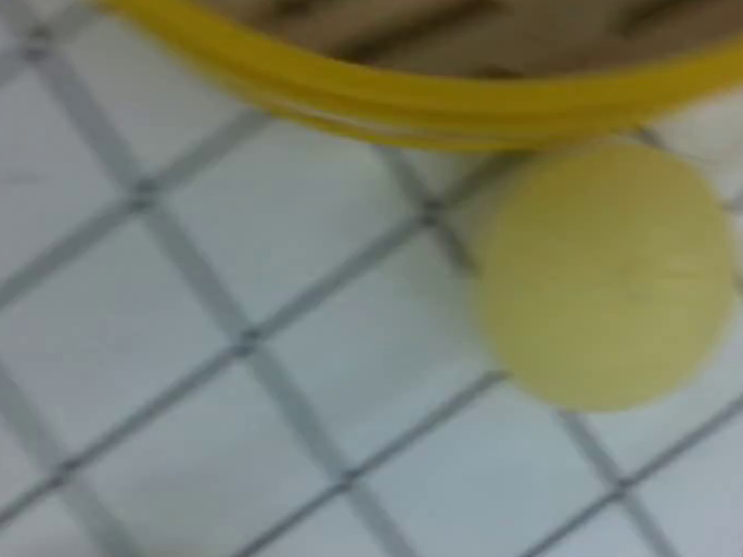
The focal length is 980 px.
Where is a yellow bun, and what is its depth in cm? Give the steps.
Position in the image: (605, 254)
Endpoints: (607, 143), (607, 409)
Apparent size = 409 - 143 = 266 px
Real size ≈ 5.7 cm
Depth = focal length * real size / apparent size = 980 * 5.7 / 266 = 21.0 cm
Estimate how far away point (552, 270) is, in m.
0.205
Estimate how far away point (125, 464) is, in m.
0.228
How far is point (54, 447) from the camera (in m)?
0.227
